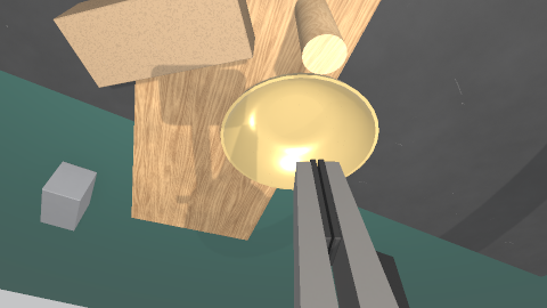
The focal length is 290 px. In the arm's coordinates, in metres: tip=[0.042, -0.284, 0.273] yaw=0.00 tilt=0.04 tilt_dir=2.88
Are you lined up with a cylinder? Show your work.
Cylinder: at (318, 35)
Where the gripper would land: (290, 7)
Error right in the image ≈ 0.012 m
Error up in the image ≈ 0.011 m, ignoring height (the point only appears below the landing spot because of the viewpoint)
Image right, in the arm's axes = (cos(yaw), sin(yaw)) = (cos(0.00), sin(0.00)) = (1.000, 0.000)
Image up, in the arm's axes = (-sin(yaw), cos(yaw)) = (0.000, 1.000)
Move = error right × image right + error up × image up = 0.012 × (1.000, 0.000) + 0.011 × (0.000, 1.000) = (0.012, 0.011) m
Goal = tip + move = (0.042, -0.284) + (0.012, 0.011) = (0.054, -0.273) m
Length of the move = √(0.012² + 0.011²) = 0.016 m
Lined up (within 0.02 m)? 0.016 < 0.02, so yes
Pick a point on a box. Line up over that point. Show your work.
Box: at (162, 27)
Where the gripper would land: (290, 7)
Error right in the image ≈ -0.103 m
Error up in the image ≈ -0.001 m
Image right, in the arm's axes = (cos(yaw), sin(yaw)) = (cos(0.00), sin(0.00)) = (1.000, 0.000)
Image up, in the arm's axes = (-sin(yaw), cos(yaw)) = (0.000, 1.000)
Move = error right × image right + error up × image up = -0.103 × (1.000, 0.000) + (-0.001) × (0.000, 1.000) = (-0.103, -0.001) m
Goal = tip + move = (0.042, -0.284) + (-0.103, -0.001) = (-0.061, -0.285) m
Length of the move = √((-0.103)² + (-0.001)²) = 0.103 m
Lined up before the move (within 0.02 m)? 0.103 ≥ 0.02, so no
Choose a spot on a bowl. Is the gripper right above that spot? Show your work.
Bowl: at (298, 128)
Where the gripper would land: (290, 7)
Error right in the image ≈ 0.015 m
Error up in the image ≈ -0.137 m
Image right, in the arm's axes = (cos(yaw), sin(yaw)) = (cos(0.00), sin(0.00)) = (1.000, 0.000)
Image up, in the arm's axes = (-sin(yaw), cos(yaw)) = (0.000, 1.000)
Move = error right × image right + error up × image up = 0.015 × (1.000, 0.000) + (-0.137) × (0.000, 1.000) = (0.015, -0.137) m
Goal = tip + move = (0.042, -0.284) + (0.015, -0.137) = (0.057, -0.421) m
Length of the move = √(0.015² + (-0.137)²) = 0.138 m
Lined up (within 0.02 m)? 0.138 ≥ 0.02, so no
